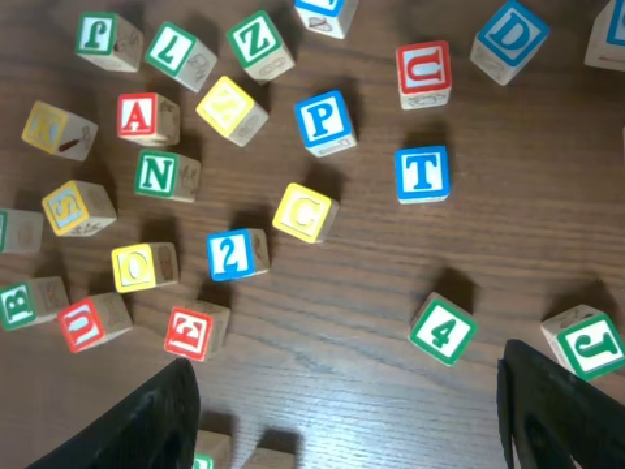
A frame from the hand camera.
(1) Which way does the yellow block at (224, 108) slide in the picture if it's pulled away from the wooden cube at (59, 132), right or left?
Solution: right
(2) To make the wooden cube at (59, 132) bump the yellow block at (224, 108) by a sideways shove, should the shove go rightward or leftward, as the camera sees it?
Solution: rightward
